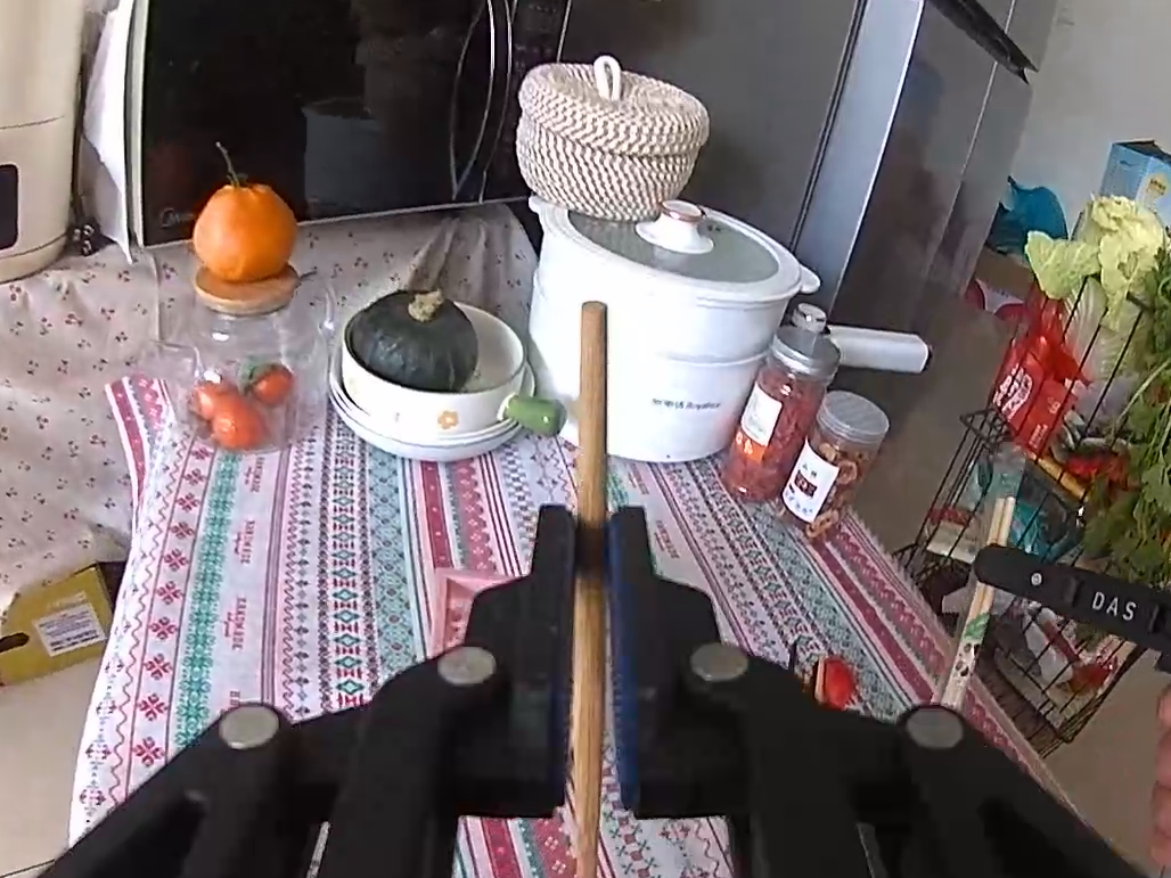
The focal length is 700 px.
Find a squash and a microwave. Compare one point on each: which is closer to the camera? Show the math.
Squash: at (420, 342), depth ≈ 52.0 cm
Microwave: at (357, 80), depth ≈ 58.4 cm
Depths: 52.0 < 58.4
Answer: squash
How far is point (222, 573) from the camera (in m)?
0.40
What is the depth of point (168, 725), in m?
0.29
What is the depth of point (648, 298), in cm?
52.0
